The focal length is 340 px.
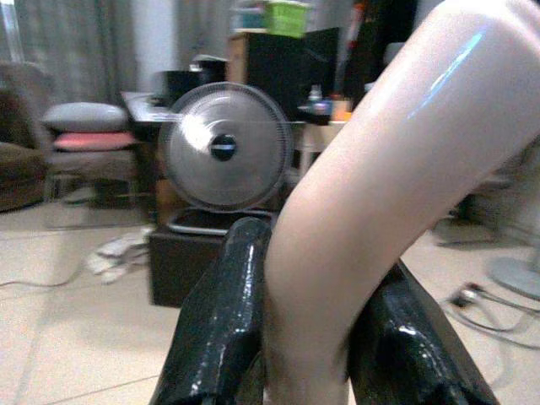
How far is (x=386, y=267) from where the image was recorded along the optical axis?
0.199 feet

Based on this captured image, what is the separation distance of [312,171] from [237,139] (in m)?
1.070

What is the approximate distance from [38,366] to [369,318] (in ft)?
3.993

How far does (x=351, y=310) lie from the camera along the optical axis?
61 millimetres

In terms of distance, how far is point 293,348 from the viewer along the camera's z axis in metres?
0.066

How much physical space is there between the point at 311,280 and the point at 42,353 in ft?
4.050

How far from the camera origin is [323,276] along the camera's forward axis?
62mm

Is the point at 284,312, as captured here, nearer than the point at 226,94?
Yes

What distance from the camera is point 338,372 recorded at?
0.235 feet

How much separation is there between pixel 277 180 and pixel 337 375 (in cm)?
106.1

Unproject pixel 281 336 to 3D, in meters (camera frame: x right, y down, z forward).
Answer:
(0.002, 0.027, 0.065)

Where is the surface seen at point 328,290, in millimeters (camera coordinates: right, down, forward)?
(11, 17, 62)

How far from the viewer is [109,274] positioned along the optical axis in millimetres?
1340

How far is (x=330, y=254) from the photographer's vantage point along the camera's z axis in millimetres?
61

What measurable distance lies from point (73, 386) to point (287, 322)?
1.121 meters

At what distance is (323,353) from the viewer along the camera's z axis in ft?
0.216

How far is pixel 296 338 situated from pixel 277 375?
0.038 ft

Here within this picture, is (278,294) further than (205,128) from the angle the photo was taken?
No

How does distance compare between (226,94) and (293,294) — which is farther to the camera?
(226,94)

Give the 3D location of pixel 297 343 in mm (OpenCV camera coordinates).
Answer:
(5, 28, 65)

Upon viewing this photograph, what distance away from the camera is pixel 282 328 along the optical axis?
0.213 feet
